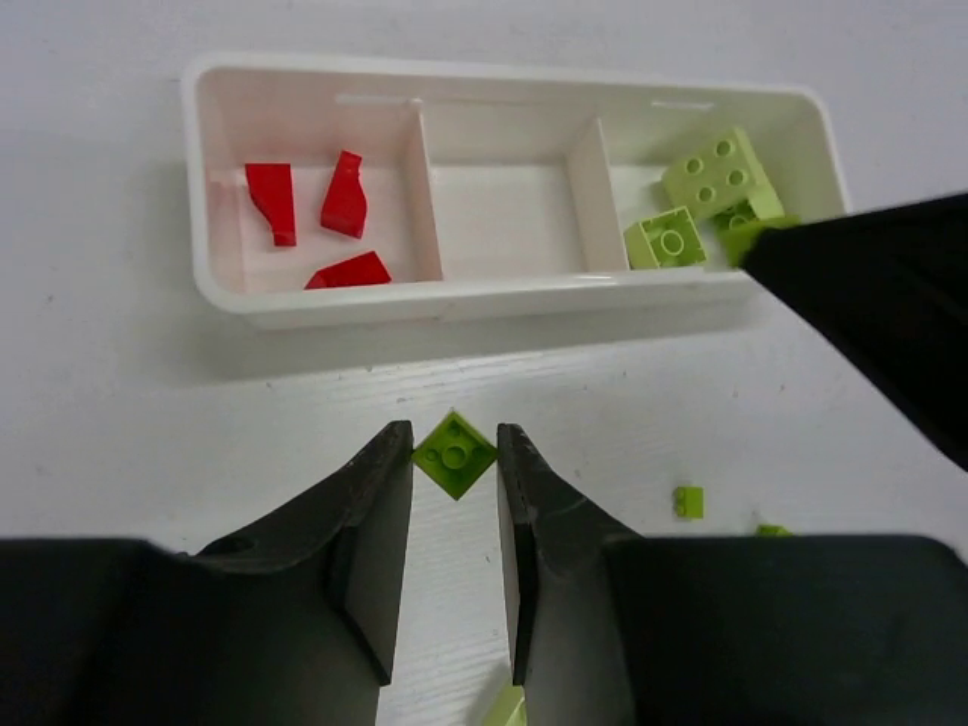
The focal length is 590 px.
If this photo were printed on thin paper and held up to a light, would the tiny green lego at x=663, y=241 look to the right or left of the small green square lego at x=456, y=454 when seen from the front?
right

If the small green square lego at x=456, y=454 and the tiny green lego at x=663, y=241 were towed in a line straight toward the camera, would the tiny green lego at x=663, y=241 be in front?
no

Suppose the image were accidentally flipped horizontally. Would the small green square lego at x=456, y=454 then show up to the left or right of the tiny green lego at x=663, y=241?
right

